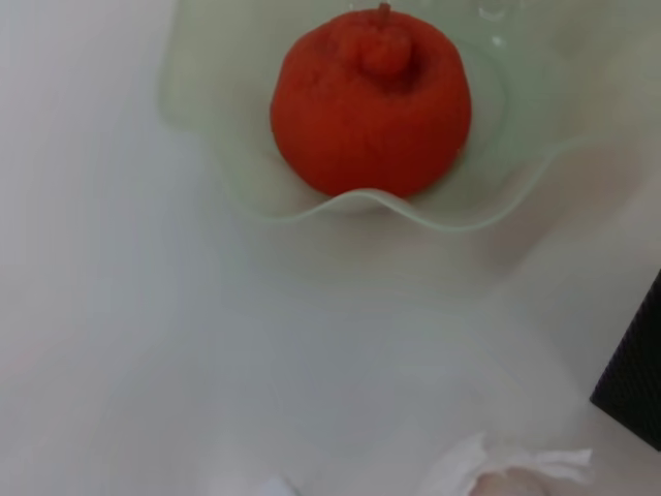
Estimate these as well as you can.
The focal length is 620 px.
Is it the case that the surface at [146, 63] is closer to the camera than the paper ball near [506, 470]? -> No.
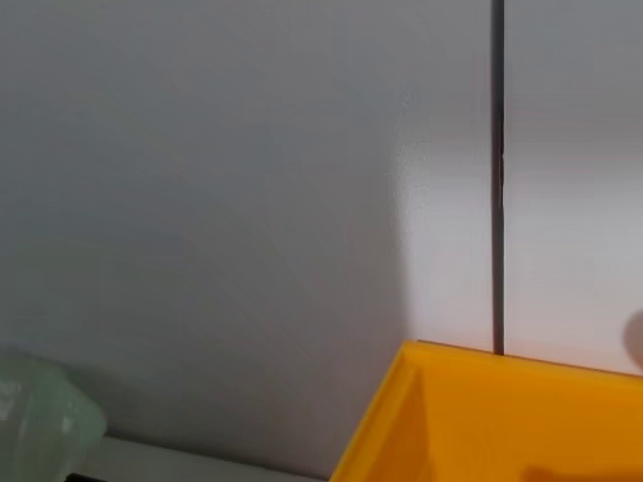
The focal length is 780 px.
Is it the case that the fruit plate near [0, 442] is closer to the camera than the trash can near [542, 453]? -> No.
